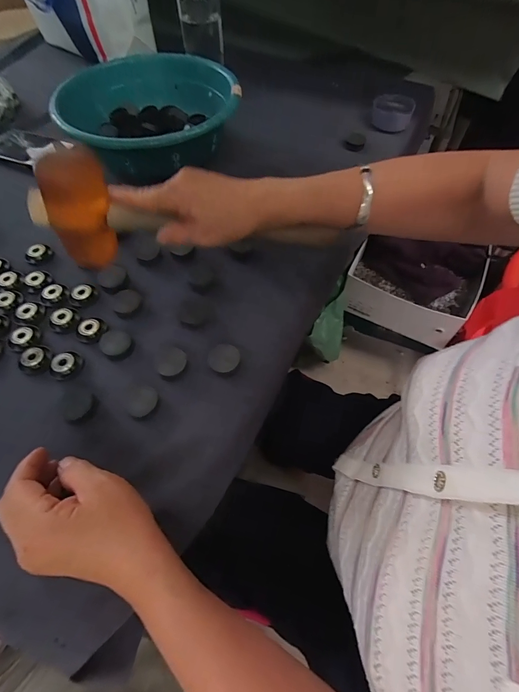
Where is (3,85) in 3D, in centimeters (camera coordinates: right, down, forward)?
(-47.2, -48.2, 64.0)

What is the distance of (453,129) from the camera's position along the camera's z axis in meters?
1.000

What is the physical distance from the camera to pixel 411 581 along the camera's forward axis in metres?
0.196

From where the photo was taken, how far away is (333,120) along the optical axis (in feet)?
1.996

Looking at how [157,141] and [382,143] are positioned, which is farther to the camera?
[382,143]

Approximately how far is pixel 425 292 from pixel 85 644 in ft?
2.676

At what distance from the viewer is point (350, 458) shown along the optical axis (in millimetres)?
363

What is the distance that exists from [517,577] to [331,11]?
2.924ft

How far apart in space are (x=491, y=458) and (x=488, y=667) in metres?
0.089

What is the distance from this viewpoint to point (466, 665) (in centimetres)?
15.4

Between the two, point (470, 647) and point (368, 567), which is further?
point (368, 567)

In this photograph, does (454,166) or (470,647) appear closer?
(470,647)

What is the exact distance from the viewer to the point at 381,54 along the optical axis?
0.710 meters

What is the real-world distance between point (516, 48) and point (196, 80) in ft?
1.872

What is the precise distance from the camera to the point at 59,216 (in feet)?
1.026

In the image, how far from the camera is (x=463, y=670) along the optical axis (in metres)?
0.155

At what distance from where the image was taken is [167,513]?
287 mm

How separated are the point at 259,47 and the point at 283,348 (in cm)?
86.1

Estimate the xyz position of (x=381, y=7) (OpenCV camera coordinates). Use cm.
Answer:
(20.9, -57.9, 59.2)

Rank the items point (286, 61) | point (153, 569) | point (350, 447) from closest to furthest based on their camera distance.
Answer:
1. point (153, 569)
2. point (350, 447)
3. point (286, 61)

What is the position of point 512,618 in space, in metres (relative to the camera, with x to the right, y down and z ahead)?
(0.105, 0.113, 0.144)

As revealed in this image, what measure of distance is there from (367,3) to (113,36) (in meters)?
0.502

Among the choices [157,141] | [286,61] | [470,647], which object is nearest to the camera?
[470,647]
